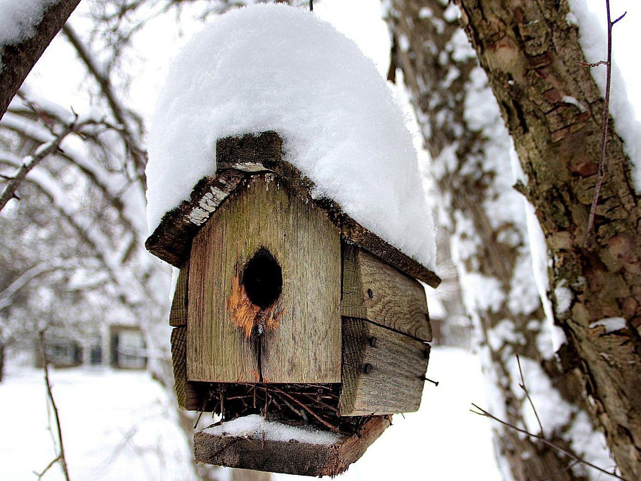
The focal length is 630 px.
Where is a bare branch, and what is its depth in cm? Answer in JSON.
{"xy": [528, 396], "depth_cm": 51.4}
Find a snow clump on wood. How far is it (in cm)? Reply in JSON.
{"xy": [271, 431], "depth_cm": 50.0}
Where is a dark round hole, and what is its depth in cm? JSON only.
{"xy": [263, 278], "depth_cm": 54.6}
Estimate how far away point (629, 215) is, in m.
0.504
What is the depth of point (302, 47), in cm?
50.5
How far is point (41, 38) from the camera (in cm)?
43.2
